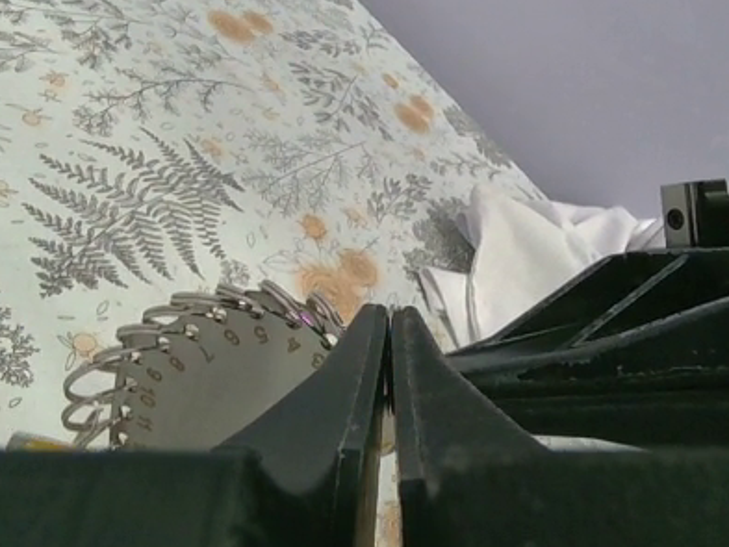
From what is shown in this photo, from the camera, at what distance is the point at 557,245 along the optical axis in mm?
540

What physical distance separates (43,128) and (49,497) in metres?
0.387

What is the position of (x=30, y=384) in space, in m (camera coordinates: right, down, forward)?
(-0.130, 0.043, 0.290)

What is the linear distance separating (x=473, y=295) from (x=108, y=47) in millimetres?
288

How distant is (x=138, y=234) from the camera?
1.219ft

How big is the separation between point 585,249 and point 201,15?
34.8cm

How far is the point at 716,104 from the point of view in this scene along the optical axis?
668mm

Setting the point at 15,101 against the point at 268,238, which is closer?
the point at 15,101

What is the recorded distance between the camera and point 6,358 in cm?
29.1

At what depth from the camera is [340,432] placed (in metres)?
0.086

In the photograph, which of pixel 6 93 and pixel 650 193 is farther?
pixel 650 193

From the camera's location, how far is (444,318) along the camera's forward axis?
1.568 ft

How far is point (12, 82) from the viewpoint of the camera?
388 millimetres

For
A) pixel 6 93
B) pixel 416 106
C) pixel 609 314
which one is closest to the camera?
pixel 609 314

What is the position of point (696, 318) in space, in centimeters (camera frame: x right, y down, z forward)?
(6.7, 0.9, 14.2)

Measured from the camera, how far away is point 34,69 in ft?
1.326

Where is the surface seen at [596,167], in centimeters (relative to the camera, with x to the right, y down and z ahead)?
(24.5, -11.2, 74.5)

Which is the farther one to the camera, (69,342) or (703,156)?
(703,156)

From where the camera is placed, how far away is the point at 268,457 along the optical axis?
0.078 m

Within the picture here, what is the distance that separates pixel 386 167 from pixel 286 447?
0.498 meters

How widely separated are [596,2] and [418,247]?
0.366m

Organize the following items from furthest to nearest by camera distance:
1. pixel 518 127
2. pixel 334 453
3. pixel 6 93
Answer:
pixel 518 127, pixel 6 93, pixel 334 453

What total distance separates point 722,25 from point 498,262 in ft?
1.157
